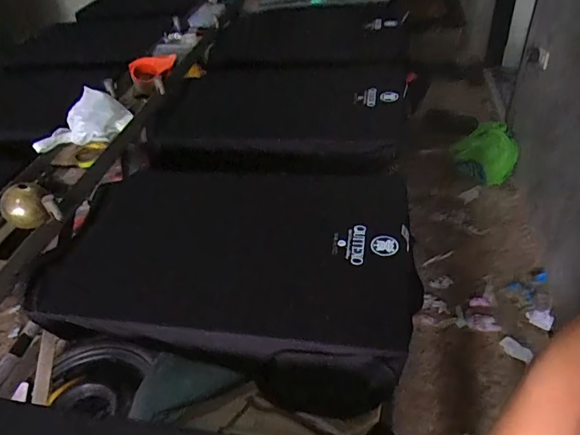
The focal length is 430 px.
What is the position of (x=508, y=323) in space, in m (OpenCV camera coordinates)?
(0.825, 0.401, 1.631)

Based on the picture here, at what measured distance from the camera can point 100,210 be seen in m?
0.989

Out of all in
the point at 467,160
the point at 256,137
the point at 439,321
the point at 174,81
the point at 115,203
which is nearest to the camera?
the point at 115,203

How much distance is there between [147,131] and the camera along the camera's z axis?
3.959 feet

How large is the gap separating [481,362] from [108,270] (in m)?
1.291

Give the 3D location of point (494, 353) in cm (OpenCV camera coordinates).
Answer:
(73.4, 49.0, 154.9)

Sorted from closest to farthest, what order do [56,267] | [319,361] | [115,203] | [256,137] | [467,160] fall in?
1. [319,361]
2. [56,267]
3. [115,203]
4. [256,137]
5. [467,160]

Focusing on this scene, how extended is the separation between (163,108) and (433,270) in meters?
1.307

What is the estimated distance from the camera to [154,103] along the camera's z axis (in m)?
1.238

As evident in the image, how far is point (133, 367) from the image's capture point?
1.174m

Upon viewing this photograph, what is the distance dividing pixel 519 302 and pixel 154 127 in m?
1.481

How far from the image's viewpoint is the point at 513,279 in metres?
1.810

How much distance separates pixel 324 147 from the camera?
1.067m

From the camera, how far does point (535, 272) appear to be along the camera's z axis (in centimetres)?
180.1

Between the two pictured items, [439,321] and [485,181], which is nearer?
[439,321]

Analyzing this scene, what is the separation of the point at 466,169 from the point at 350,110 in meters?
1.118

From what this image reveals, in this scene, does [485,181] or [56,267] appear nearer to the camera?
[56,267]

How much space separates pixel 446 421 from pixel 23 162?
1.429m

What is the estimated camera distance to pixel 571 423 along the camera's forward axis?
0.382 meters

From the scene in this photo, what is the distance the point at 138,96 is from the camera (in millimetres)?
1285

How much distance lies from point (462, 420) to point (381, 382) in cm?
96.7

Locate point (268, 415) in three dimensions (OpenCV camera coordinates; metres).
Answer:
(-0.037, 0.345, 0.751)
